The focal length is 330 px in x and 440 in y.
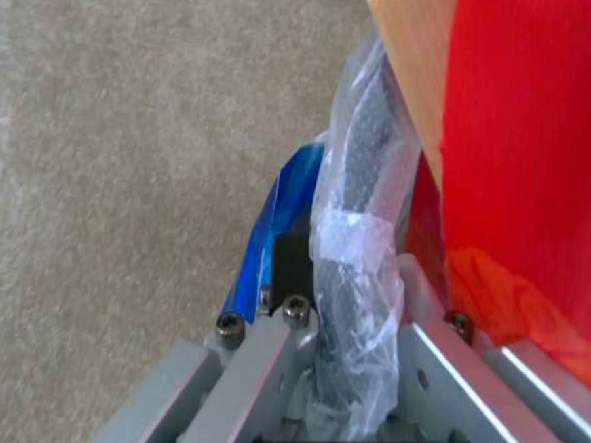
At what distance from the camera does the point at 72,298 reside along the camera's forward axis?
32.2cm

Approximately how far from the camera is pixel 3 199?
1.074ft

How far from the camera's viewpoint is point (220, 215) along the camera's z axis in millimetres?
378

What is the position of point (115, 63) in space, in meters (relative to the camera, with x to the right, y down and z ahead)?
(-0.216, -0.143, 0.392)

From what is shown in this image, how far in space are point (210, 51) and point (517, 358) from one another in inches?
16.85

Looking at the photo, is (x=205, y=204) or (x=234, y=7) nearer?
(x=205, y=204)

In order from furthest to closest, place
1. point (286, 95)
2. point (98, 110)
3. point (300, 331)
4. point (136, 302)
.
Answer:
point (286, 95), point (98, 110), point (136, 302), point (300, 331)

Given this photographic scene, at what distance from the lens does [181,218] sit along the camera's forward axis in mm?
367

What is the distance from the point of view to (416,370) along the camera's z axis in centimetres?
8.7

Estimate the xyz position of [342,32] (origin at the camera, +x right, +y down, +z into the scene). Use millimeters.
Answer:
(69, -207, 488)

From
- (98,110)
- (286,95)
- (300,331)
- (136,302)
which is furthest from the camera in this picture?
(286,95)

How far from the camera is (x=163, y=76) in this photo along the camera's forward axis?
1.321 ft

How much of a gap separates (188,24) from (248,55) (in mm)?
82

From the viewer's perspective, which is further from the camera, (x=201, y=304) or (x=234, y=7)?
(x=234, y=7)

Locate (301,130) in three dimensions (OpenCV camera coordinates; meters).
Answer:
(0.007, -0.088, 0.431)

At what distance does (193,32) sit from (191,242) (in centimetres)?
21.2

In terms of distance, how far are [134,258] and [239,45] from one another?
0.807ft

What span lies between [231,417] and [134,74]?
0.410 meters

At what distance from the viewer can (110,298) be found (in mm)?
330

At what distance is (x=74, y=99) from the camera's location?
370 millimetres

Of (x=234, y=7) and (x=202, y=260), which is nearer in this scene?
(x=202, y=260)

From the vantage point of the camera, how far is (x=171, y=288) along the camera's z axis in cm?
34.7

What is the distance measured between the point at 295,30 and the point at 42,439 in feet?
1.497
